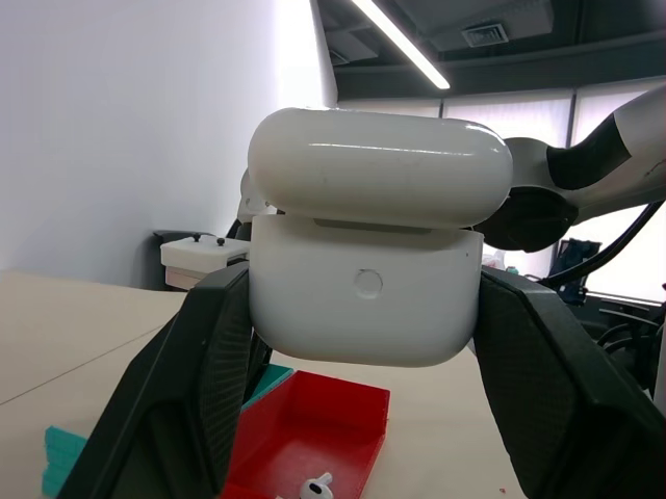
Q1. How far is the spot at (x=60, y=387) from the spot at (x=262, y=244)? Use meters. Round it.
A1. approximately 0.36 m

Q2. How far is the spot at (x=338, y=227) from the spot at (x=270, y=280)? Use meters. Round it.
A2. approximately 0.02 m

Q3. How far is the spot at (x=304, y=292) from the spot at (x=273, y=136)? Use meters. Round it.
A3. approximately 0.03 m

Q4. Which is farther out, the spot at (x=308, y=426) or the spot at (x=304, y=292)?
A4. the spot at (x=308, y=426)

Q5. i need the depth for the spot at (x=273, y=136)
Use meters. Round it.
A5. approximately 0.08 m

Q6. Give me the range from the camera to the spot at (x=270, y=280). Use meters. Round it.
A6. approximately 0.09 m

